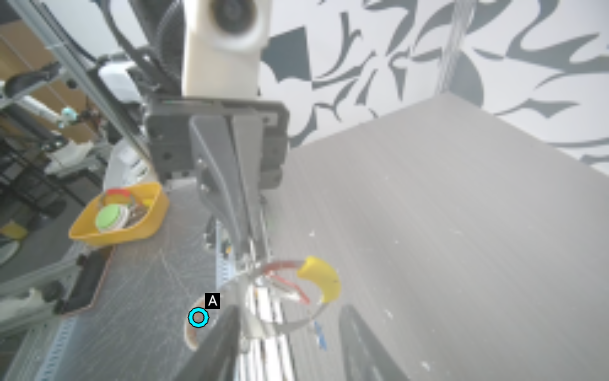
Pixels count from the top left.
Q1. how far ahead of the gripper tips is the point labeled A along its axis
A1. 21.5 centimetres.

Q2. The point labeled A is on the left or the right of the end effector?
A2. Looks like left.

